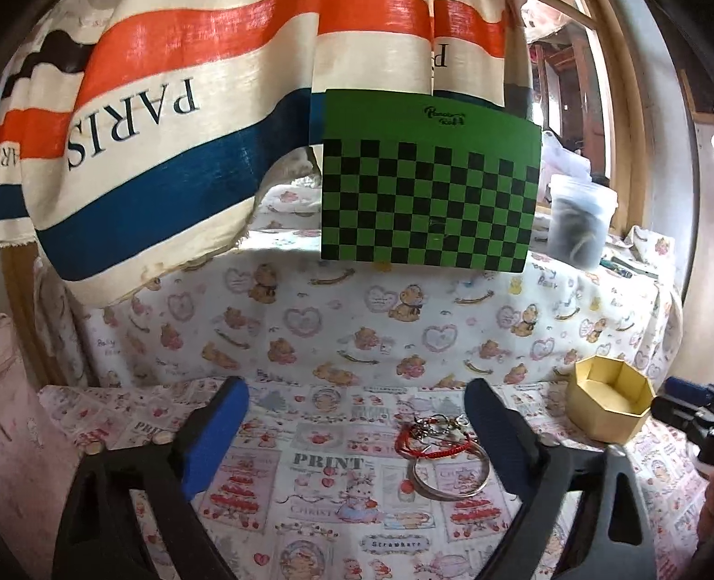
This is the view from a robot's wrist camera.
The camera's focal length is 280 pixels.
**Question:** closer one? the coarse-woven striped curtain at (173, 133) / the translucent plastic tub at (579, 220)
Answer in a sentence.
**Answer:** The coarse-woven striped curtain is closer to the camera.

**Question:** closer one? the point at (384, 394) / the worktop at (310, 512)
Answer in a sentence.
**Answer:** The worktop at (310, 512) is closer to the camera.

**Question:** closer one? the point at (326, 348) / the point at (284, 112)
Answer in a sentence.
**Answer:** The point at (284, 112) is closer to the camera.

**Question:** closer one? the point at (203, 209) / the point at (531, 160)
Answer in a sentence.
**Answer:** The point at (531, 160) is closer to the camera.

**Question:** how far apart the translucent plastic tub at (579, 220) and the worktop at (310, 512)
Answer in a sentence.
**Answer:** That's roughly 0.377 m.

